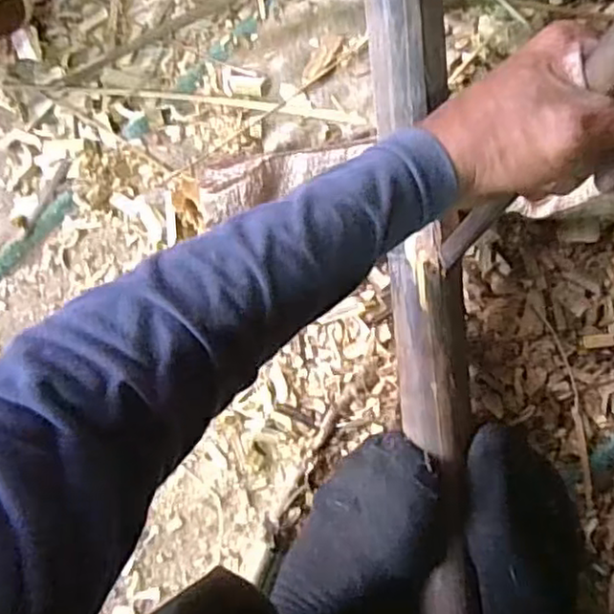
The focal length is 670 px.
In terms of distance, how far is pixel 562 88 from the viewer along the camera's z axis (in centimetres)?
29.9

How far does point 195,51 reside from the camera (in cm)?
57.1

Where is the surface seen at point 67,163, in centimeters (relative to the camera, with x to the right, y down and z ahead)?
(-20.4, -12.5, 58.0)

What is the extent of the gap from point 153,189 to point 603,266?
382mm

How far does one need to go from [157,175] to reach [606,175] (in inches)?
14.78

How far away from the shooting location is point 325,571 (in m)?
0.498

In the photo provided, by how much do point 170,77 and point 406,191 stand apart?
0.341m

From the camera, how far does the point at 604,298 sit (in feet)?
1.712

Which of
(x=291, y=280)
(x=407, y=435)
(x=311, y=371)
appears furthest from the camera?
(x=311, y=371)

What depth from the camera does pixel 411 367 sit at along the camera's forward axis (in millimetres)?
486

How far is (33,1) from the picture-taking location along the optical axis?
1.865 ft

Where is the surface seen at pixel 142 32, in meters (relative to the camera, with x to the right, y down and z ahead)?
(-0.141, -0.240, 0.578)

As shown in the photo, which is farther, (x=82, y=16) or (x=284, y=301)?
(x=82, y=16)

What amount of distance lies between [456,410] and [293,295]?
0.224m

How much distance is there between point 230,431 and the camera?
574 mm

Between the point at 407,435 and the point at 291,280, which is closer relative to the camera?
the point at 291,280

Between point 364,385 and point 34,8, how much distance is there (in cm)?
43.1

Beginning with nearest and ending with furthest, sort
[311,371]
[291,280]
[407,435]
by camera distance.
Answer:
[291,280] → [407,435] → [311,371]

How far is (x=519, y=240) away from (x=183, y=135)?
0.971ft

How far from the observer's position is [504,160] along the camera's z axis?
30.9cm

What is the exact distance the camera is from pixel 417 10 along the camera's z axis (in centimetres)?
43.5

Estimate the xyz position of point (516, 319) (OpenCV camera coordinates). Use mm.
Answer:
(172, 9, 535)
